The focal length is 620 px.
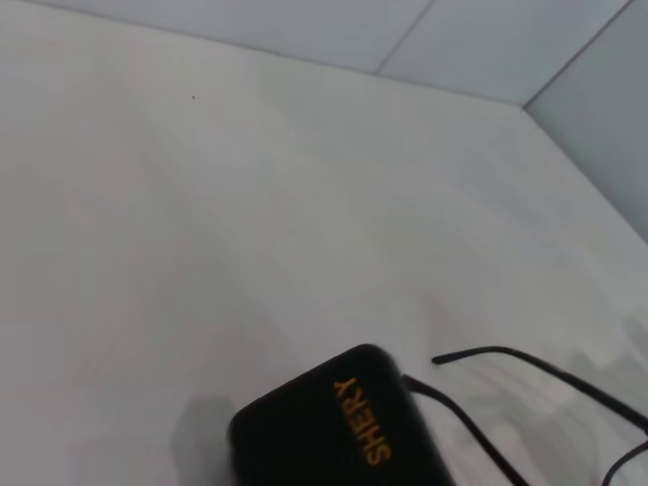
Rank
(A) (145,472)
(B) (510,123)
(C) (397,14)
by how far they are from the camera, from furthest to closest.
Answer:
(B) (510,123) > (C) (397,14) > (A) (145,472)

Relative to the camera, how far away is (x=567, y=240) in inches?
25.43

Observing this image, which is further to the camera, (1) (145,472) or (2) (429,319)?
(2) (429,319)

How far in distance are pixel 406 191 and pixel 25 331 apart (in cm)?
33.5

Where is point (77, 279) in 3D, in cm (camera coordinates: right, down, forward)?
(-10.3, 1.5, 26.6)

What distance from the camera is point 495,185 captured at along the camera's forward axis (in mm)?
633

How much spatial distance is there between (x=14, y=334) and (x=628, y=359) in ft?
1.611

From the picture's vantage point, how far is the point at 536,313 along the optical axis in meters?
0.495

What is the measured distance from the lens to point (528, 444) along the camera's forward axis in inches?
14.69

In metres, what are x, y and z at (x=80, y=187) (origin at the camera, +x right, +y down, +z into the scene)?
(-0.115, -0.028, 0.302)

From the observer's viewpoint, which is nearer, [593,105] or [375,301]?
[375,301]

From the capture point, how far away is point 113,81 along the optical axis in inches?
14.75

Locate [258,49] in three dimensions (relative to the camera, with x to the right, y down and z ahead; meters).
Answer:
(-0.049, -0.165, 0.519)

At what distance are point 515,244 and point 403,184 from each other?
0.429 ft

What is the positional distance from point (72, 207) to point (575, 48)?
76.3cm

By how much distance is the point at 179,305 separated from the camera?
0.289 m

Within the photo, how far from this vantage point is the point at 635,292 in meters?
0.662

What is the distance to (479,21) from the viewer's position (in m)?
0.667

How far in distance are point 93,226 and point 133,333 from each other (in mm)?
60

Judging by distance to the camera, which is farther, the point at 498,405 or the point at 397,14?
the point at 397,14

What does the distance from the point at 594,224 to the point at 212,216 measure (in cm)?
55.3

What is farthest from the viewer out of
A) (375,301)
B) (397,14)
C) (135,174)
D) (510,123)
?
(510,123)

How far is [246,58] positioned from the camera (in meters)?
0.498
